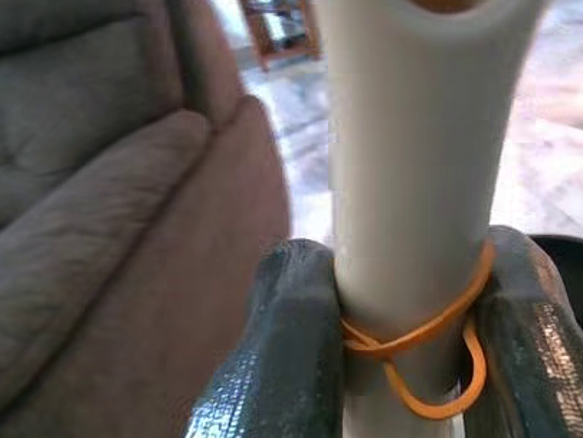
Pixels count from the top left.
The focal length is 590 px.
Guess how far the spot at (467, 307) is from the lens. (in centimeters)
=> 7.5
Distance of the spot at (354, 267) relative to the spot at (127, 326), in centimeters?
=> 86.7
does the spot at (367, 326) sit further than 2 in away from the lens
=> Yes.
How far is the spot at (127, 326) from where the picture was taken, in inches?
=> 35.1
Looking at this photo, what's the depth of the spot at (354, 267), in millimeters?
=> 75
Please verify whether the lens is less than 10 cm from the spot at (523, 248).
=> Yes.
